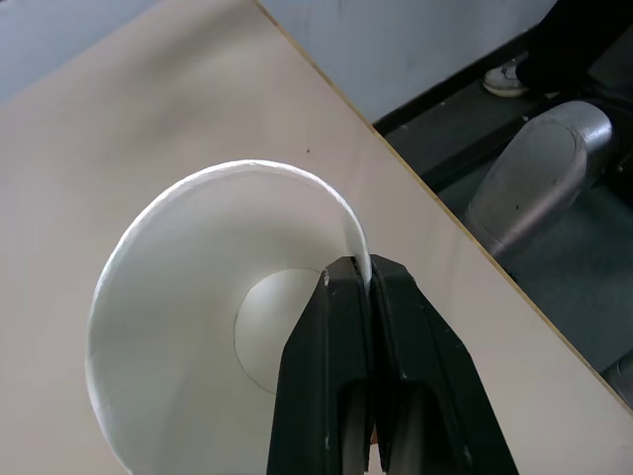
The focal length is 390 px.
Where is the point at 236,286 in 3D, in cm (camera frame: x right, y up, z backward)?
(-2.9, -1.7, -14.2)

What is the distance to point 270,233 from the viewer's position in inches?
4.90

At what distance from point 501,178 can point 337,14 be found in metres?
0.496

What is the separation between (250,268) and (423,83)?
94.3 centimetres

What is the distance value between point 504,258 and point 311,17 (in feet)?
1.797

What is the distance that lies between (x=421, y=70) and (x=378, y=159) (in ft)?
2.342

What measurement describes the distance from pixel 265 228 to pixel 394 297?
0.195 ft

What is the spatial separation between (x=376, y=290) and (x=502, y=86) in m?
1.080

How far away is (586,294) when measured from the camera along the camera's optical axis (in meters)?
0.892

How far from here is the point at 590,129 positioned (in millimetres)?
357

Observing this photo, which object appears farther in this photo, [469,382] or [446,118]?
[446,118]

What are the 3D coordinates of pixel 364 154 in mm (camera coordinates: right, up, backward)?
(39, 69, -319)

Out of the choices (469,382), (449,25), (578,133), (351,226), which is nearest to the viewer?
(469,382)

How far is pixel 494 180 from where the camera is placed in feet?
1.398

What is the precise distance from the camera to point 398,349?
63 millimetres

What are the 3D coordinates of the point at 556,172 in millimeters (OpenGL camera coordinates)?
(232, 64, -374)

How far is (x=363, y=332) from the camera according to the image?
2.59 inches

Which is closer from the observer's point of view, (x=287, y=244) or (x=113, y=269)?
(x=113, y=269)

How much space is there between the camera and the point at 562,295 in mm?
910

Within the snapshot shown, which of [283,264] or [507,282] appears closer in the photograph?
[283,264]

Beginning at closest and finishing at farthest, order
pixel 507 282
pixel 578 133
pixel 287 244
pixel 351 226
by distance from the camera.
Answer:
1. pixel 351 226
2. pixel 287 244
3. pixel 507 282
4. pixel 578 133

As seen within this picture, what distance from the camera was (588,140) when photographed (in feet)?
1.168

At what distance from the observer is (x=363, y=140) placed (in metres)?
0.324
